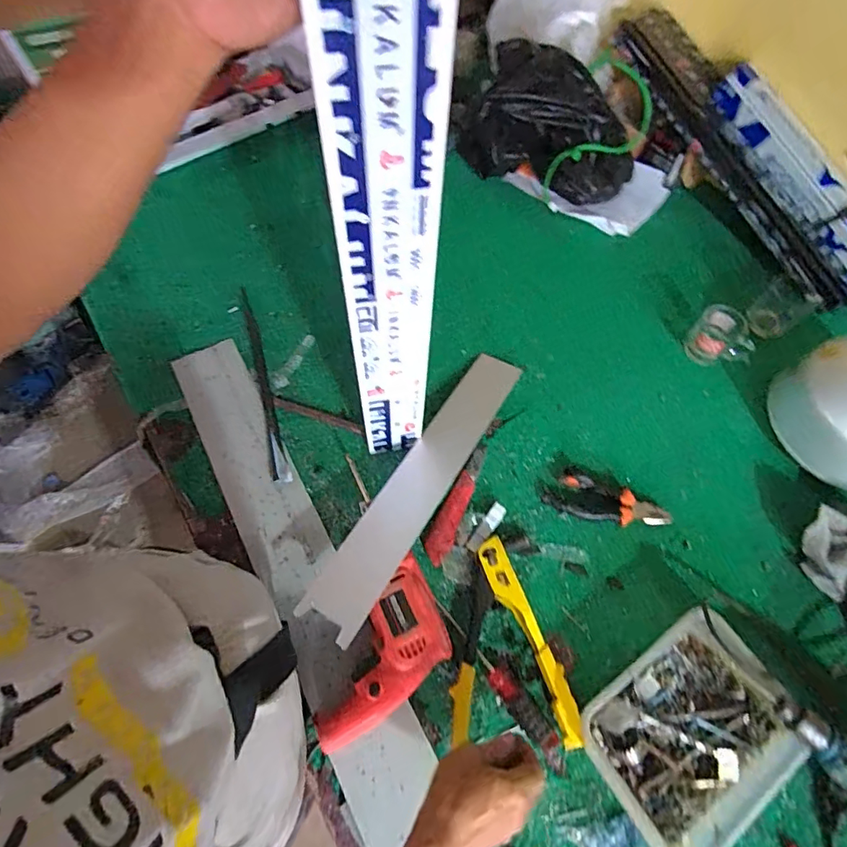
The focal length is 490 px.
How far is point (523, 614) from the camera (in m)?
0.594
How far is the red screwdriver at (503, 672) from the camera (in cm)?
58.8
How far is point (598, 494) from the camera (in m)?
0.704
